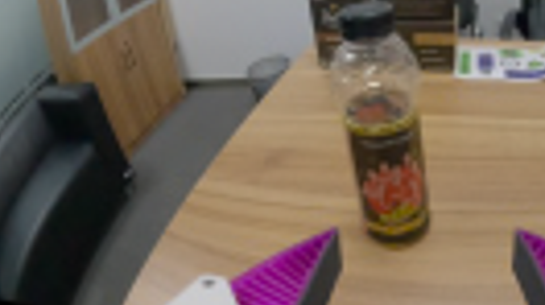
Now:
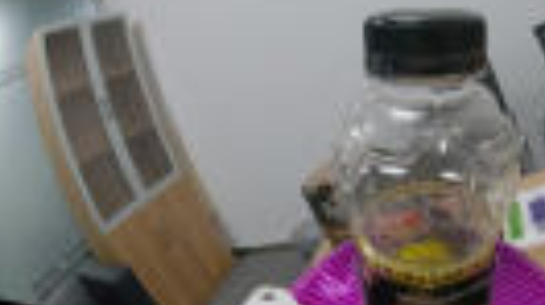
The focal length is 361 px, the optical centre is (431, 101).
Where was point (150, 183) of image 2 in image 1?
[126, 5]
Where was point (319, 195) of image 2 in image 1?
[323, 2]
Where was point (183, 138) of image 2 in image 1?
out of view
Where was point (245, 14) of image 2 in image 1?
out of view
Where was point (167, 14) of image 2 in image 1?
out of view
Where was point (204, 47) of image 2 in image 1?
out of view
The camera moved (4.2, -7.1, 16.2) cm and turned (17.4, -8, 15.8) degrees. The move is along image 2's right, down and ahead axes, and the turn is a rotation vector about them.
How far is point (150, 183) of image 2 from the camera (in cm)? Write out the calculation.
Same point in image 1: (126, 5)
Lens distortion: too large to triangulate
Depth ≈ 161.1 cm
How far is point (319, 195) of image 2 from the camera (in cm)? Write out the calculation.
Same point in image 1: (323, 2)
Lens distortion: too large to triangulate
Depth ≈ 48.9 cm
